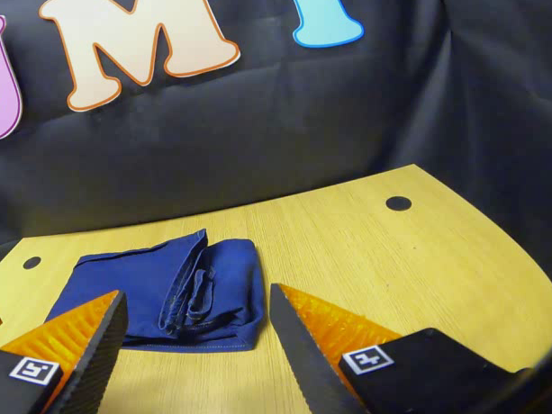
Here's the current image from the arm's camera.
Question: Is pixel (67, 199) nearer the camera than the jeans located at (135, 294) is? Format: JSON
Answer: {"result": false}

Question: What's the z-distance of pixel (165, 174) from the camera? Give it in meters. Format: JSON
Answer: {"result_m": 0.572}

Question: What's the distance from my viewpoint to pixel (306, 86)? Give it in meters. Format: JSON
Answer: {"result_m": 0.549}

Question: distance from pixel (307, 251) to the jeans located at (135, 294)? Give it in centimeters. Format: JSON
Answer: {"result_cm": 30.4}

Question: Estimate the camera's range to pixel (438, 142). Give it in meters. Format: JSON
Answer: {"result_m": 0.717}

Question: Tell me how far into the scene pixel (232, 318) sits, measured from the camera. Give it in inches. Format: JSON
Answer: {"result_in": 14.1}

